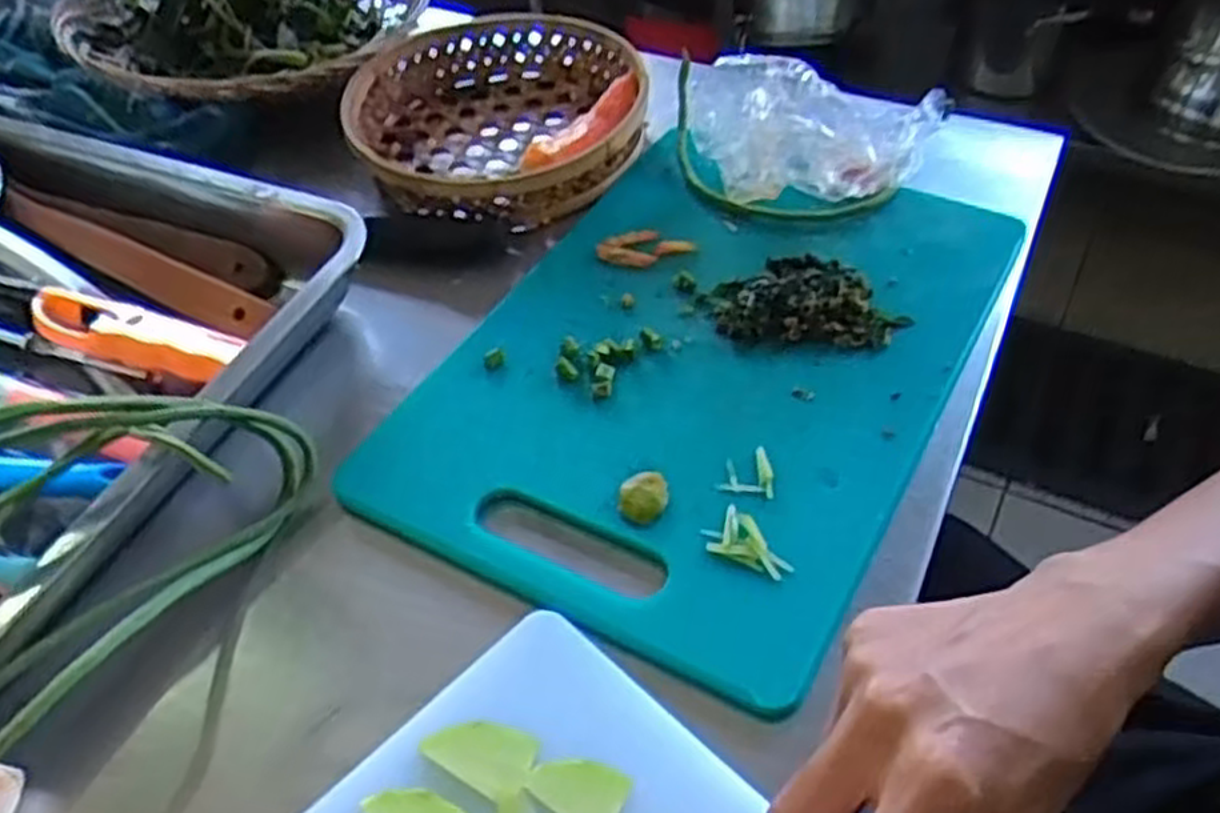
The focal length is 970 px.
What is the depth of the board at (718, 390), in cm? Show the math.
Edges: (932, 193), (687, 682)
Actual size ≈ 30.1 cm
Size in pixels = √((932 − 687)² + (682 − 193)²) = 547 px
Depth = focal length × actual size ÷ size in pixels = 970 × 30.1 ÷ 547 = 53.4 cm
